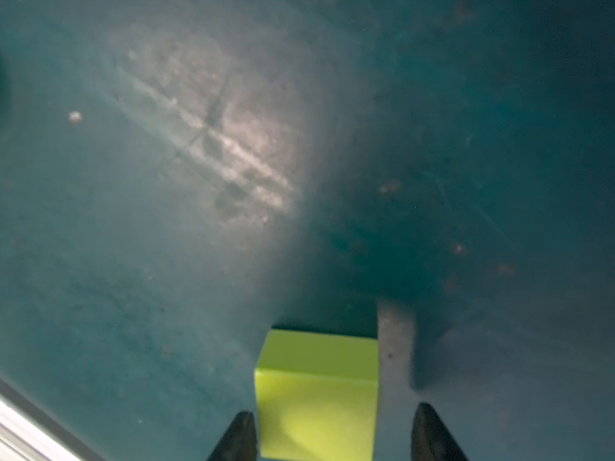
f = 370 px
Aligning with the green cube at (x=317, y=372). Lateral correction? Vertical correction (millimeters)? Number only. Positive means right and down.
-1, -18
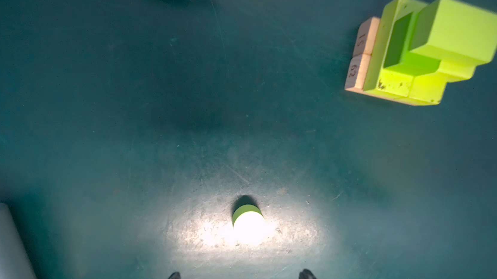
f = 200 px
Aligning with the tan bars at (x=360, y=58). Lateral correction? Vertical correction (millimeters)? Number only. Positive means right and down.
99, -85
